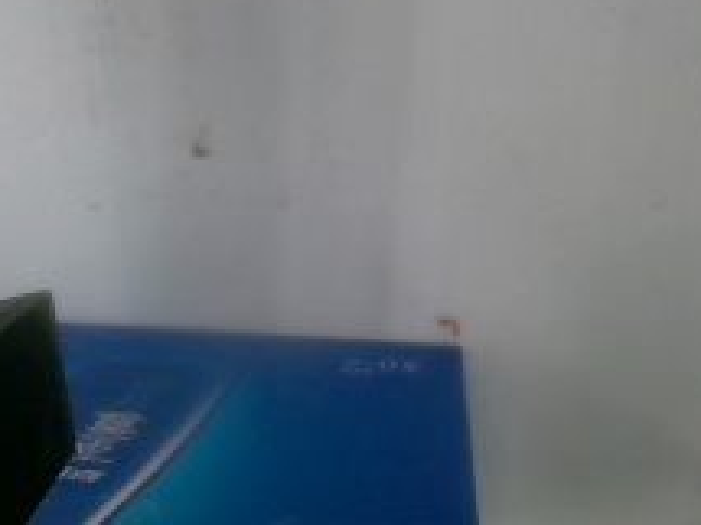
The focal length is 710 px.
The point at (76, 171): less than 10cm from camera? True or false? Answer: False.
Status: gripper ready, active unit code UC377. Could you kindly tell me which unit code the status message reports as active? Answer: The active unit code is UC377.
What is the depth value of the point at (507, 236), in centimeters? Answer: 31.0cm.
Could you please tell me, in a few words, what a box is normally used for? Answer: Holding or packaging items
Please determine how far apart the blue box @ (304, 454) and the point at (604, 34) are. (in centimeters) Answer: 19.9cm.
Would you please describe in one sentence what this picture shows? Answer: A blue box with a lighter teal area, a pale curved stripe and blurry pale lettering sits on a whitish, slightly marked surface, with a dark object at the left edge.
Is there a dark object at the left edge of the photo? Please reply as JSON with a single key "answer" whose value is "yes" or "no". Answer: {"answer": "yes"}
Quick sanity check: the blue box @ (304, 454) more than 10cm out from the camera? True or false? Answer: True.
